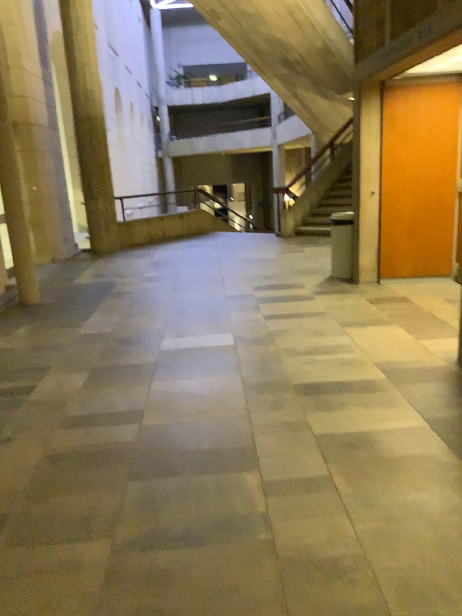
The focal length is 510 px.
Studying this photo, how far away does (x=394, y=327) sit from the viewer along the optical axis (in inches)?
167

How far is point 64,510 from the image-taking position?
2.12 m

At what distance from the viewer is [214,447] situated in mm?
2533

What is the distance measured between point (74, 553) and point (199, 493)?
55cm

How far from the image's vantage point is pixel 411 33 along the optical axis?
379 cm

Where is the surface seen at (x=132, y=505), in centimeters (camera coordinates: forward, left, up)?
(212, 40, -85)

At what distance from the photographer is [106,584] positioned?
171cm

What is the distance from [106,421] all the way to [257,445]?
899 mm

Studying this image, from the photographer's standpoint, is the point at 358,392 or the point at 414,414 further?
the point at 358,392

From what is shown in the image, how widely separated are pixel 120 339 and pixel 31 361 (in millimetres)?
728

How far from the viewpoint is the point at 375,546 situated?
1.82m

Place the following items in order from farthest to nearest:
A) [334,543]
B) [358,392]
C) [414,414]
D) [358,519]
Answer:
[358,392] → [414,414] → [358,519] → [334,543]

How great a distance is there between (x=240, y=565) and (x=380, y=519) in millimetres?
572

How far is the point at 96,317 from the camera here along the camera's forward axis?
16.3 feet

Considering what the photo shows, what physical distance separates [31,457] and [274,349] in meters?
1.90

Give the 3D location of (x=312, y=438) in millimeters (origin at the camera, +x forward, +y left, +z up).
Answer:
(2568, -416, -686)

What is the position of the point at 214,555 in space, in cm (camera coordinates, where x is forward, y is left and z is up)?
(183, 6, -91)

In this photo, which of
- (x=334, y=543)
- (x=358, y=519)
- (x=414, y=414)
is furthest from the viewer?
(x=414, y=414)

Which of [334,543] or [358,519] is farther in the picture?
[358,519]

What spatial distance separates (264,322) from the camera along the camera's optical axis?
449 centimetres

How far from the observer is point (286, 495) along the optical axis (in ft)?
6.98

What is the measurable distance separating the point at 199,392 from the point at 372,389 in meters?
1.05
